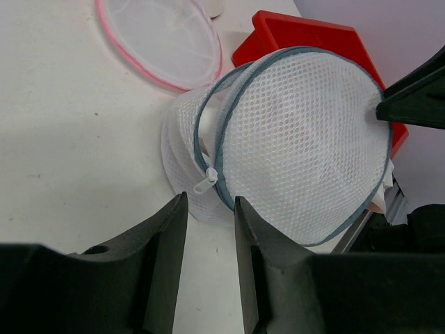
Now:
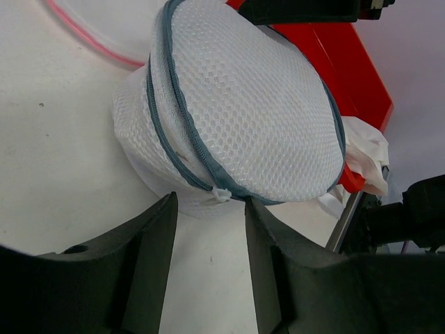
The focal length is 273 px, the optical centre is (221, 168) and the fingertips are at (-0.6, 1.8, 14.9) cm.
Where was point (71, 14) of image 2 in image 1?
[125, 48]
